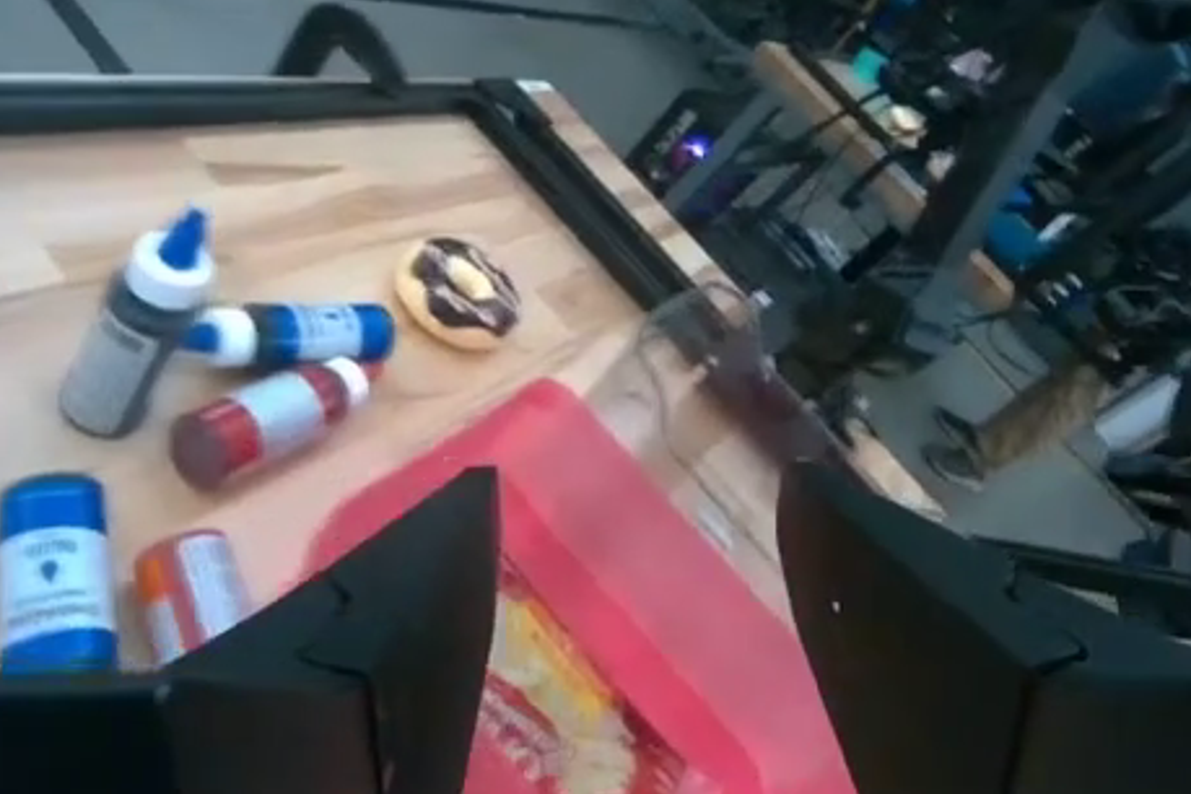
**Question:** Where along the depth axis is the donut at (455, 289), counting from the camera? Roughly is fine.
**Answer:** around 21 in

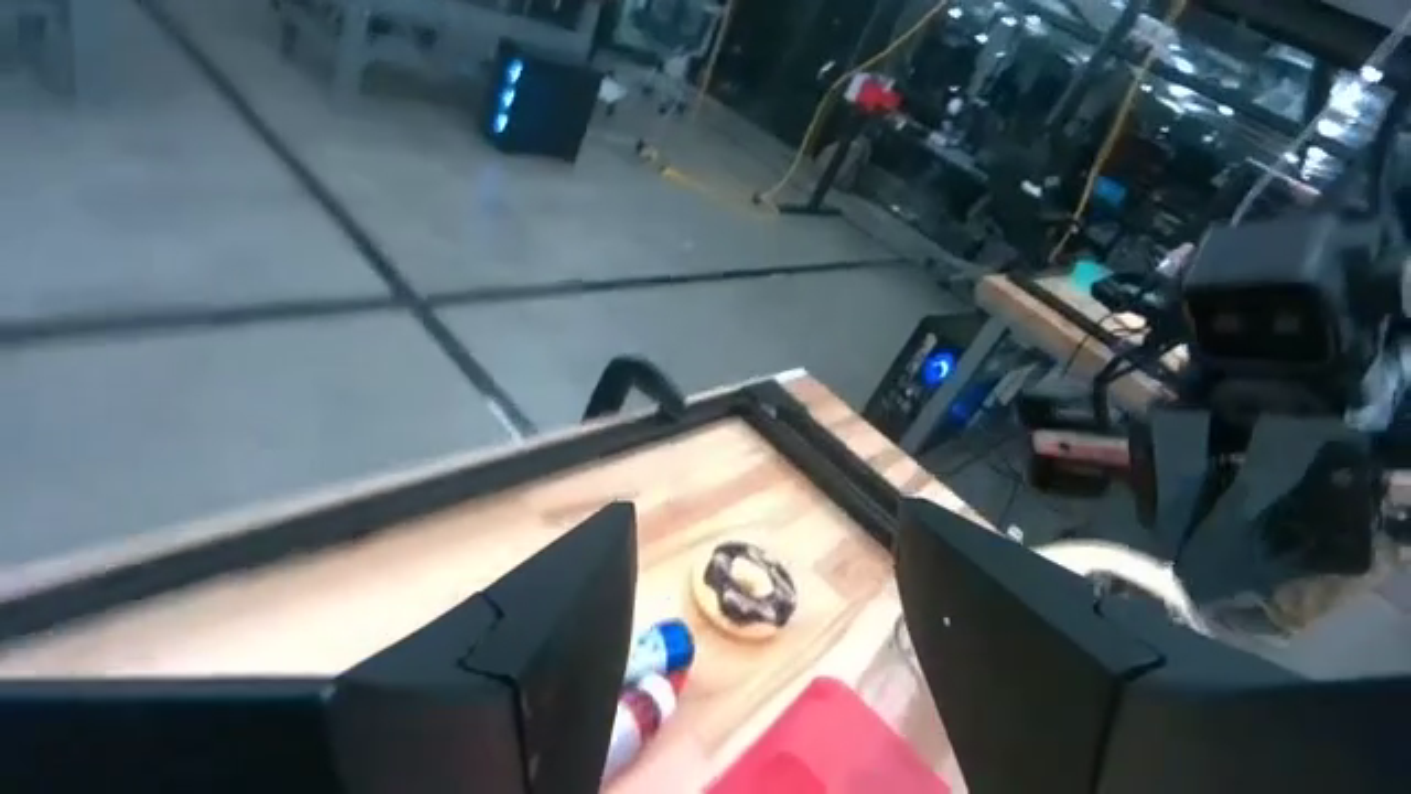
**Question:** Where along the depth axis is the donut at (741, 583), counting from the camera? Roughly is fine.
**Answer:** around 22 in

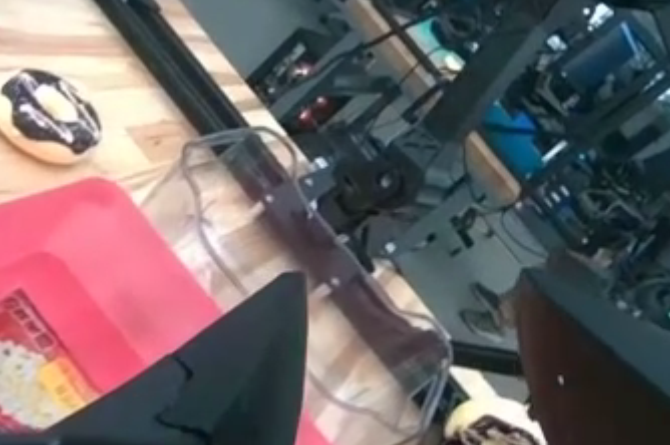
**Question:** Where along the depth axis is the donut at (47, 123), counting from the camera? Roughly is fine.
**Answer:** around 19 in

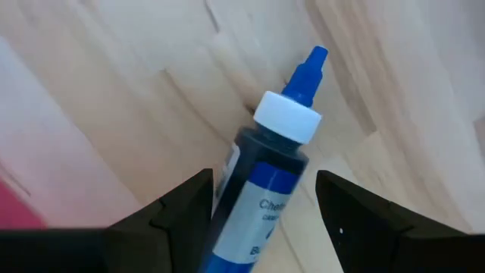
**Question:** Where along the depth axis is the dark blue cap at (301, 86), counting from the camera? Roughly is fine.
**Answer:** around 4 in

